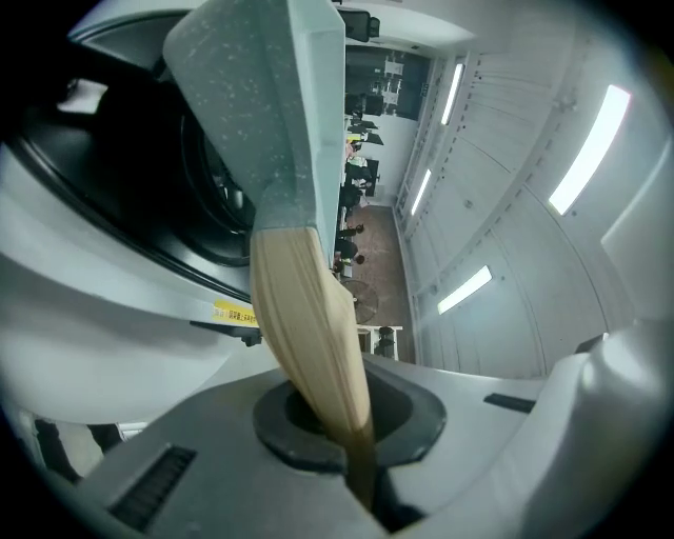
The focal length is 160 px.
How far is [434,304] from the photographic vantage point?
116.46 inches

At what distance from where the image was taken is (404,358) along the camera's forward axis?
2.957 meters

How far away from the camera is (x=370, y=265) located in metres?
4.086

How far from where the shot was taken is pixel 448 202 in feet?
8.902

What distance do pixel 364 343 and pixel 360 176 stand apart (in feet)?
9.422

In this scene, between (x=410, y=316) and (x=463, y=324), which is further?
(x=410, y=316)

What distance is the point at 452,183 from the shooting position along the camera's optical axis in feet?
8.221

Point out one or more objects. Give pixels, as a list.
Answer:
- handle [308,316]
- pan [263,105]

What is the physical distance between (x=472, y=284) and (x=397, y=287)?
2.166 metres

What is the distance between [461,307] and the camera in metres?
2.196

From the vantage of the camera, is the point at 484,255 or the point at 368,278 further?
the point at 368,278

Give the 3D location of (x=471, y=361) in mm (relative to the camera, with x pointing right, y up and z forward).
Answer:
(1951, -1343, 1758)

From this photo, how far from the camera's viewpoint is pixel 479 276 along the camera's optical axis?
5.091 feet

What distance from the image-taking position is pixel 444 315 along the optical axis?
258.2 cm

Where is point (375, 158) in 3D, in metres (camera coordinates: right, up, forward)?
(1.091, 3.412, 4.155)

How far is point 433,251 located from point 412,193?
1.875 meters

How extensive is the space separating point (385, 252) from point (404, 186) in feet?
7.051

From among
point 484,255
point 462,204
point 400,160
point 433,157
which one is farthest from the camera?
point 400,160
